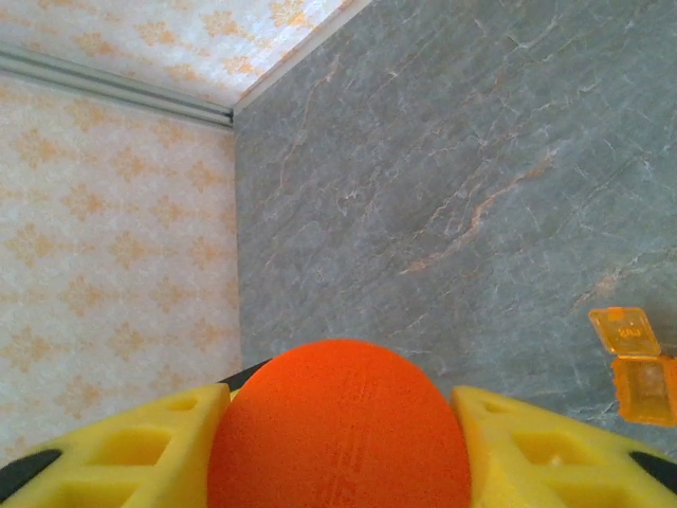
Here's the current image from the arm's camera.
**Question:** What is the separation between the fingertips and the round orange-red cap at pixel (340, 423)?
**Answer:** Around 0.012m

